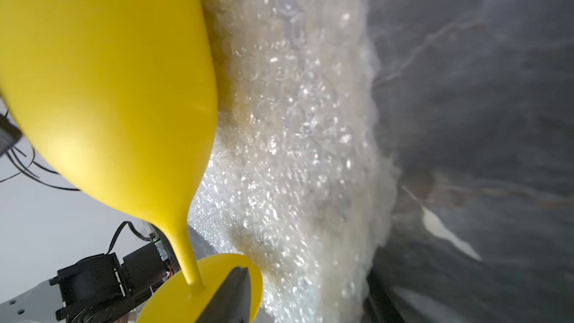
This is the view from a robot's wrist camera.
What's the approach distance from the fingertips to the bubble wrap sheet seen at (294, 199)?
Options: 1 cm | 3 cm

3 cm

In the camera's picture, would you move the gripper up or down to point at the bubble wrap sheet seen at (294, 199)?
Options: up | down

up

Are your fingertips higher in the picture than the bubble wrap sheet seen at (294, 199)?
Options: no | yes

no

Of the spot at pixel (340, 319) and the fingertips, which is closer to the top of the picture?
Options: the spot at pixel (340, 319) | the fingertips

the fingertips

